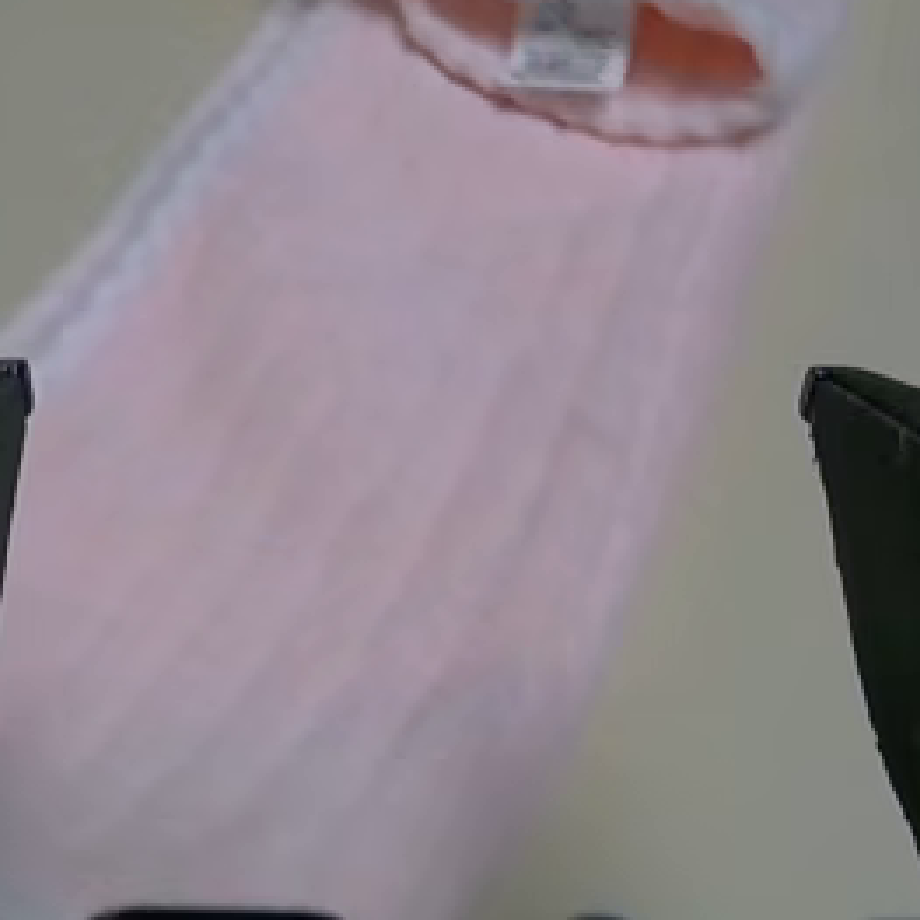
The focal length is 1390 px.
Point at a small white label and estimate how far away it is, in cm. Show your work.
Position in the image: (571, 43)
Endpoints: (512, 45), (631, 45)
Size in the image = 631 - 512 = 119 px
Actual size ≈ 2.6 cm
Depth = focal length * actual size / size in the image = 1390 * 2.6 / 119 = 30.4 cm
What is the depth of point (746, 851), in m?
0.204
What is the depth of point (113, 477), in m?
0.244
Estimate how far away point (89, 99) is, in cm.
33.0
